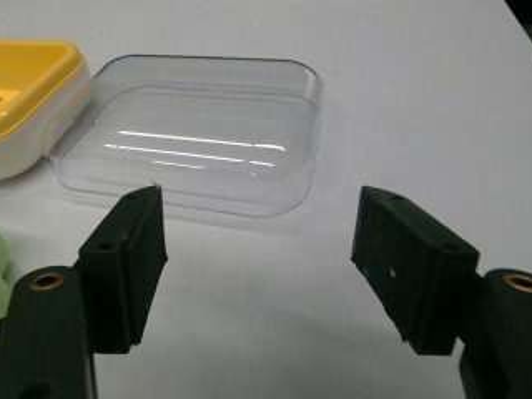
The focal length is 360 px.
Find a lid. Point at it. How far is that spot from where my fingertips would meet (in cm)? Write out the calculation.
Where the fingertips would meet: pixel (257, 220), depth ~ 11.2 cm
Lid: pixel (197, 125), depth ~ 20.2 cm
Forward = object depth - fingertip depth = 20.2 - 11.2 = 9.0 cm
Right of the fingertips ~ -2.7 cm
Down from the fingertips ~ -4.8 cm
Total distance = sqrt(forward**2 + right**2 + down**2) = sqrt(9.0**2 + (-2.7)**2 + (-4.8)**2) = 10.6 cm
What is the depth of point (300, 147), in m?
0.182
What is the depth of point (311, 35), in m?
0.266
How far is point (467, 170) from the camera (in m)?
0.162
